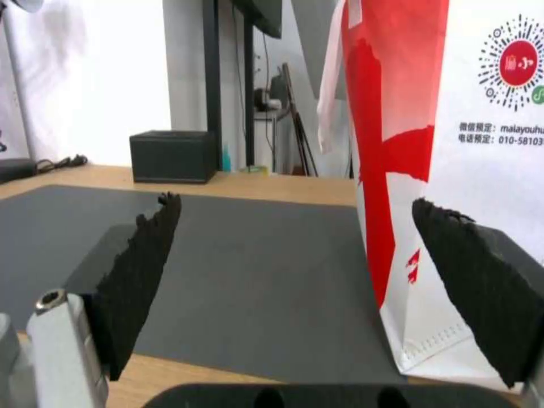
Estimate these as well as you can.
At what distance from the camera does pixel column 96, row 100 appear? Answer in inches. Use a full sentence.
Looking through the camera, pixel column 96, row 100 is about 34.9 in away.

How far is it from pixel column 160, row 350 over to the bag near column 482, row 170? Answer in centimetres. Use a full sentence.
The direct distance between pixel column 160, row 350 and the bag near column 482, row 170 works out to 31.2 cm.

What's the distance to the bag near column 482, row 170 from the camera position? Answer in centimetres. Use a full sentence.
In this image, the depth of the bag near column 482, row 170 is roughly 19.8 cm.

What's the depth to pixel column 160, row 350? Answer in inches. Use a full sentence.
From the viewpoint of this photo, pixel column 160, row 350 is 11.1 in away.

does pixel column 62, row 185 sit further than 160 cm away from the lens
No

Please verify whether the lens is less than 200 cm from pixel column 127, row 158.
Yes

